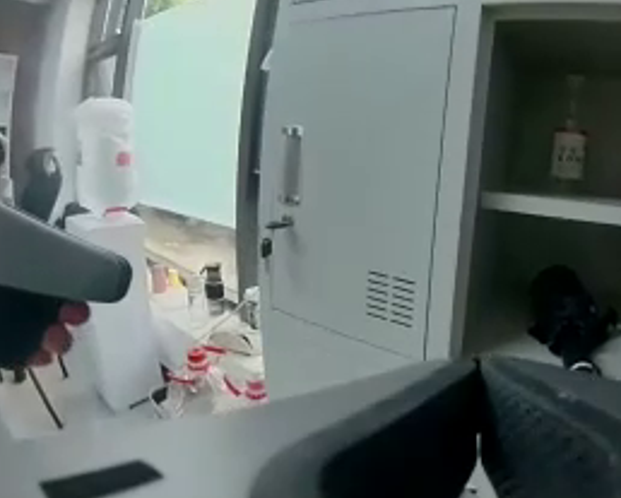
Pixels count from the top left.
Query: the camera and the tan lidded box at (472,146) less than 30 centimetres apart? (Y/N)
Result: Not in view.
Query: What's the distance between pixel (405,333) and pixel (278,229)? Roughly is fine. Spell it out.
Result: Twenty-three centimetres.
